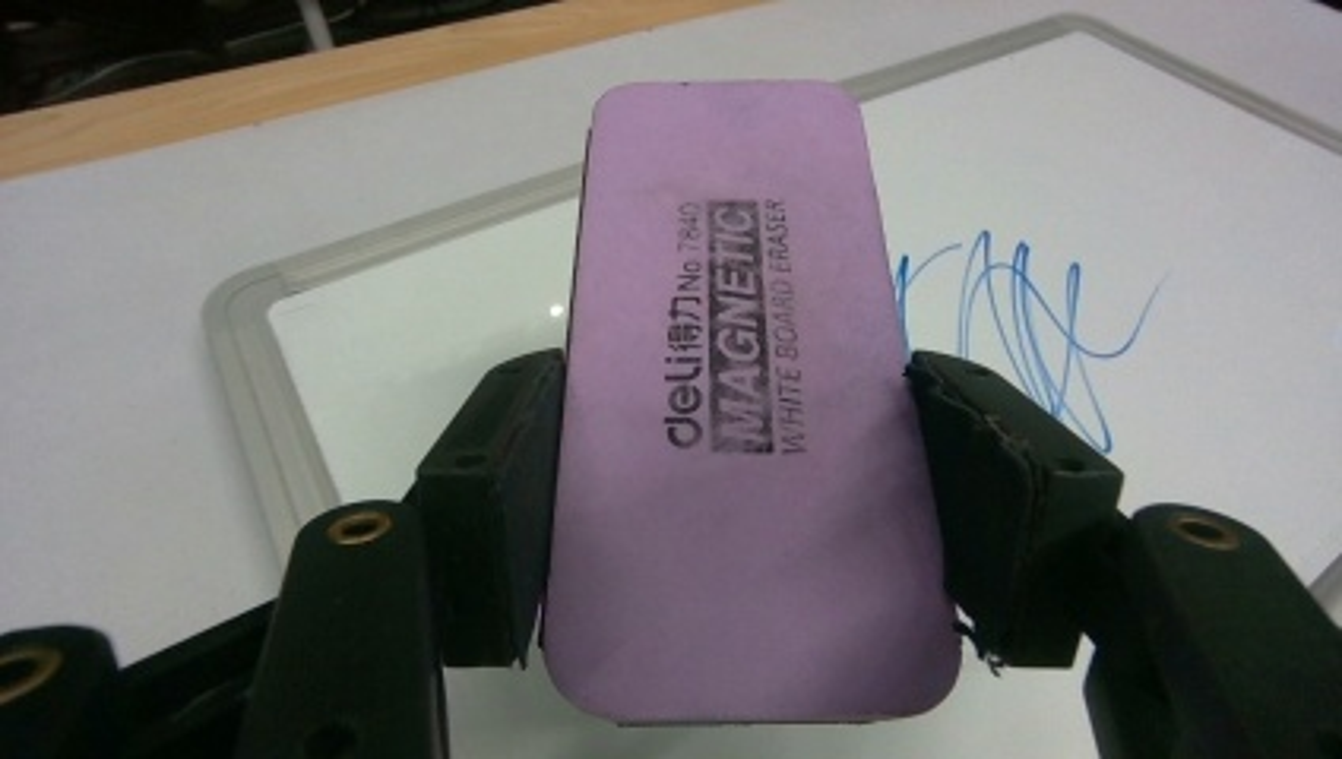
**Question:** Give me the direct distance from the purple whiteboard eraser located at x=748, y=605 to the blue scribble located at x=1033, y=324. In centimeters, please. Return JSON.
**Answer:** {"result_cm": 19.2}

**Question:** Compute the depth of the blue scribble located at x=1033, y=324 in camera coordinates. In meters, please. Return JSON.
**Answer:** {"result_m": 0.230}

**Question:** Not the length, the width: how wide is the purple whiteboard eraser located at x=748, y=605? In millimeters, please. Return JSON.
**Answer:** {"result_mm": 46}

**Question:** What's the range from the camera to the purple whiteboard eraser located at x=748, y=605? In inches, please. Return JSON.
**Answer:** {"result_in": 3.2}

